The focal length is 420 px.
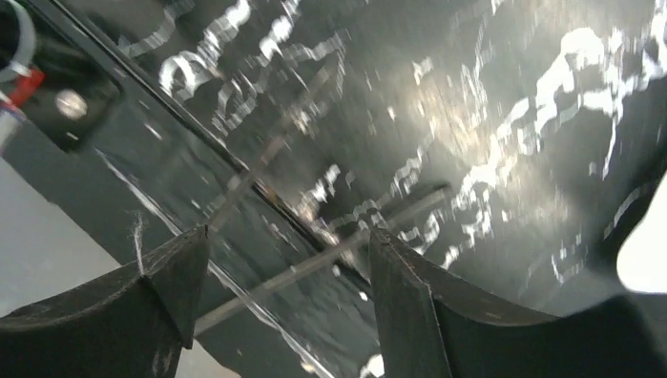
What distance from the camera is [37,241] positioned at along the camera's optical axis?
0.321 meters

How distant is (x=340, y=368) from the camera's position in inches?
11.93

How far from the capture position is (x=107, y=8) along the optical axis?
0.986ft

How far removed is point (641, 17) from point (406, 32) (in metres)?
0.143

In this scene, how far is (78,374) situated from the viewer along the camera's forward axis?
0.062 metres

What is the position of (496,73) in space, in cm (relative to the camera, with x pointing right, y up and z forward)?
(10.7, 7.5, 27.8)

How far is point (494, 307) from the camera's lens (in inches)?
3.04

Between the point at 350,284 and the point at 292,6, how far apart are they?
201mm

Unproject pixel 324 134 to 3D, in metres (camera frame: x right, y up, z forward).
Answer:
(-0.006, 0.039, 0.292)

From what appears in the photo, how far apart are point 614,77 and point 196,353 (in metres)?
0.348

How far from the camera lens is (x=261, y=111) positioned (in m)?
0.295

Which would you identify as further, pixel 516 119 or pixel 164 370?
pixel 516 119

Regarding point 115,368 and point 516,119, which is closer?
point 115,368

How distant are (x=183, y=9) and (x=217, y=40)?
0.035 metres

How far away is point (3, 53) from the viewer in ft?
0.904

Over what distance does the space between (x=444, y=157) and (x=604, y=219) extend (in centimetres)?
10.9

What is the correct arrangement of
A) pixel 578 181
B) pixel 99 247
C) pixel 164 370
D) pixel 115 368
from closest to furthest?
1. pixel 115 368
2. pixel 164 370
3. pixel 578 181
4. pixel 99 247

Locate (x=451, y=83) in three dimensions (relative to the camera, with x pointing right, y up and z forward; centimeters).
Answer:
(7.8, 7.0, 28.1)

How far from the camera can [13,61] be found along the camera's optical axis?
287 mm

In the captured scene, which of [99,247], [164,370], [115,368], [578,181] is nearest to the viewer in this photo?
[115,368]

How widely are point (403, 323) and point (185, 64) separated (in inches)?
10.43

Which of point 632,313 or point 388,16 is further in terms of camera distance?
point 388,16

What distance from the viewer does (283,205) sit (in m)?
0.299
